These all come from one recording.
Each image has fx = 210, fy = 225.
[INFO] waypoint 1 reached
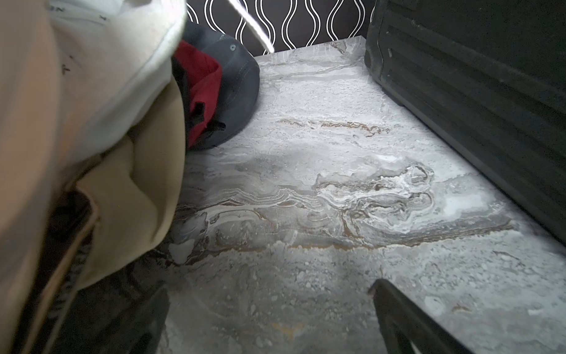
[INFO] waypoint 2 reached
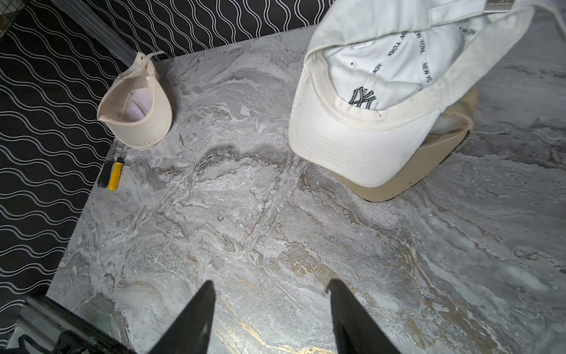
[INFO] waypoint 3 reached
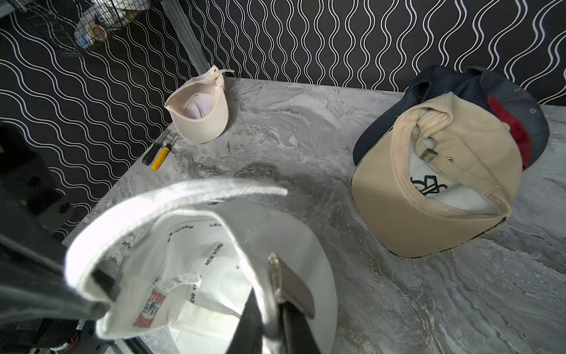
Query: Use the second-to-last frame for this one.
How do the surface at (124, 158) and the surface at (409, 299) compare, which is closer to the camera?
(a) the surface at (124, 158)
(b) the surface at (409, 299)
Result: (b) the surface at (409, 299)
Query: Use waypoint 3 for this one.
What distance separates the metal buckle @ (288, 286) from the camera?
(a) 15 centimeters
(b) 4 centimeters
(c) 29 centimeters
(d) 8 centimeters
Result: (d) 8 centimeters
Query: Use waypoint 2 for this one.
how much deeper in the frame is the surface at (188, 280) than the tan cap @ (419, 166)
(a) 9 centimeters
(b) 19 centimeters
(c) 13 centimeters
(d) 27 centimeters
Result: (c) 13 centimeters
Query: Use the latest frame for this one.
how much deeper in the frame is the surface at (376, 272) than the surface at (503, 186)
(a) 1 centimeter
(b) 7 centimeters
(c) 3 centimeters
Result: (b) 7 centimeters
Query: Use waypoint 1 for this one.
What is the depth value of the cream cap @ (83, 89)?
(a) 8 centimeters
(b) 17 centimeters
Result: (a) 8 centimeters
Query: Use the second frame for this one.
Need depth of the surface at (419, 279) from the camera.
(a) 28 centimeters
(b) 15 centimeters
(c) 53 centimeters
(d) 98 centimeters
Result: (a) 28 centimeters
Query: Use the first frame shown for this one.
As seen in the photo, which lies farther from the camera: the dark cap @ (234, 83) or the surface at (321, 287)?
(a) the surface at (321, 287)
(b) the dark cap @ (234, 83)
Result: (b) the dark cap @ (234, 83)
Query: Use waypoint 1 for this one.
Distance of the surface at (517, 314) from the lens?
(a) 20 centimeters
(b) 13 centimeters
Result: (b) 13 centimeters
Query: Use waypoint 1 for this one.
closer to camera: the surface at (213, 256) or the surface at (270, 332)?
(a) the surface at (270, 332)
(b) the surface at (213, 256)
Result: (a) the surface at (270, 332)
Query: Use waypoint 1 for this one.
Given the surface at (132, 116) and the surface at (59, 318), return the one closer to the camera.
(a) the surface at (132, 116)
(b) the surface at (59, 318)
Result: (b) the surface at (59, 318)
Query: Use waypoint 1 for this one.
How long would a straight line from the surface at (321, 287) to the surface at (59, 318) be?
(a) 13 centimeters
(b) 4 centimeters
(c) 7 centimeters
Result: (a) 13 centimeters
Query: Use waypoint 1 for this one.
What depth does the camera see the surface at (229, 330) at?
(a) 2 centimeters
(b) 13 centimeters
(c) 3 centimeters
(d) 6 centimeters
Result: (b) 13 centimeters
